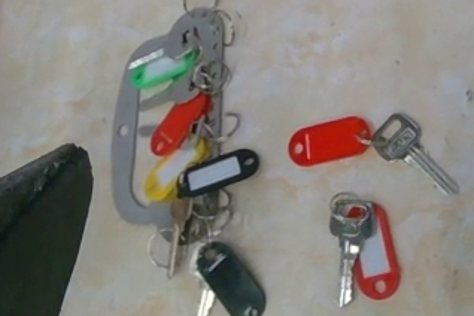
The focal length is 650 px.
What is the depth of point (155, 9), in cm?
44.5
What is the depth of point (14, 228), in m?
0.11
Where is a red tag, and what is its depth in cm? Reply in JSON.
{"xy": [377, 275], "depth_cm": 32.0}
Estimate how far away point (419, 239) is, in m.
0.32
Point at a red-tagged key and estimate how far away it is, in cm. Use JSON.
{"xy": [334, 140], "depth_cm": 35.2}
